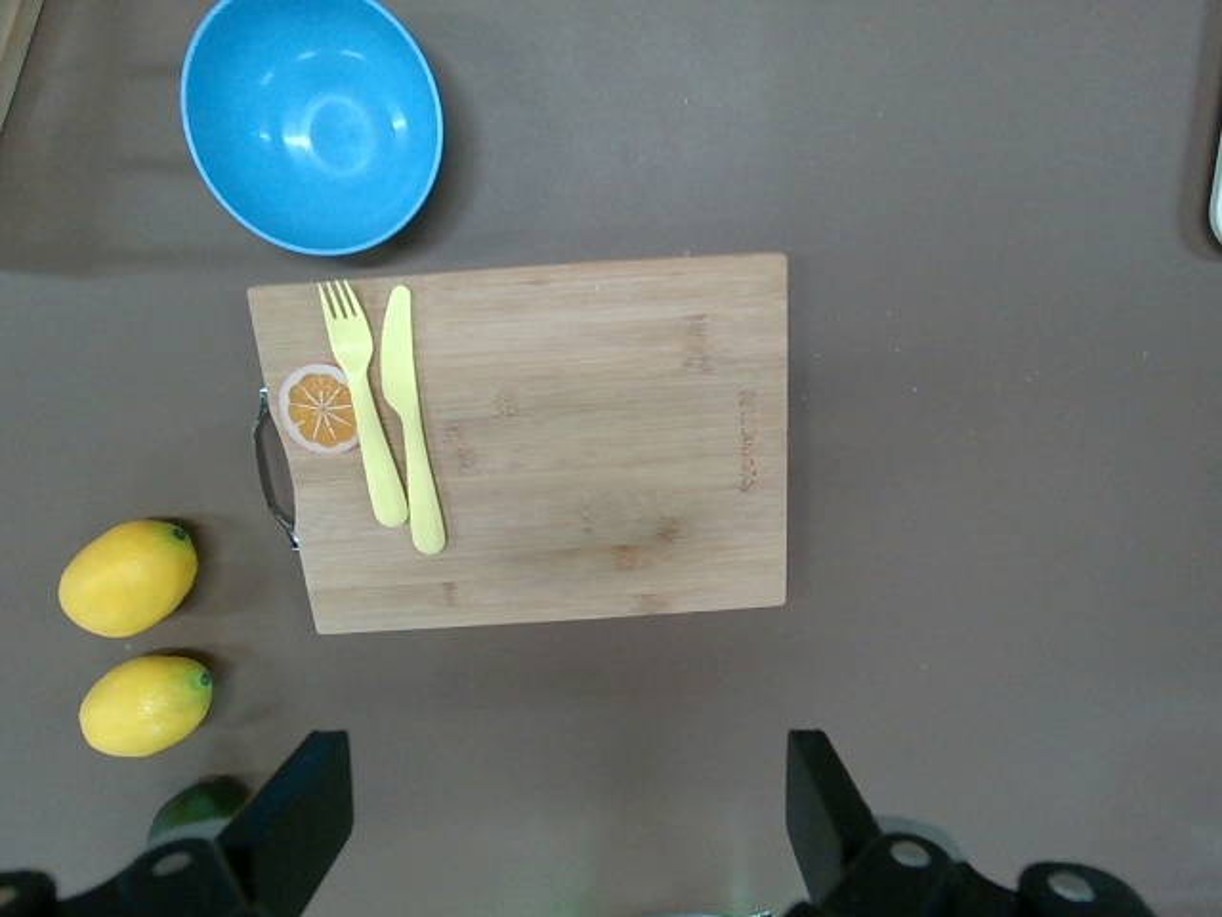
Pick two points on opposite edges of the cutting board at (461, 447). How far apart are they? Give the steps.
Physical size ≈ 32.2 cm
Edge pixels: (286, 458), (786, 429)
Size in the image = √((786 - 286)² + (458 - 429)²) = 501 px
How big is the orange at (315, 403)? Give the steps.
Physical size ≈ 5.5 cm
Edge pixels: (309, 366), (324, 453)
Size in the image = √((324 - 309)² + (453 - 366)²) = 88 px
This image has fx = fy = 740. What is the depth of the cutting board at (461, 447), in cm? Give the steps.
Depth = focal length · physical size / size in the image = 740 · 32.2 / 501 = 47.6 cm
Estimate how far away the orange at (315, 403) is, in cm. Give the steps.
Depth = focal length · physical size / size in the image = 740 · 5.5 / 88 = 46.2 cm
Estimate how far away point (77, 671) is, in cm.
53.2
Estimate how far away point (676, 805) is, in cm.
57.9
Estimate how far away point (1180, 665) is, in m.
0.553
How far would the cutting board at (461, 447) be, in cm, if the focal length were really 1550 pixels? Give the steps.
Depth = focal length · physical size / size in the image = 1550 · 32.2 / 501 = 99.6 cm
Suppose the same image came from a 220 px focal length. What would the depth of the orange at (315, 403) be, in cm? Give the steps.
Depth = focal length · physical size / size in the image = 220 · 5.5 / 88 = 13.8 cm
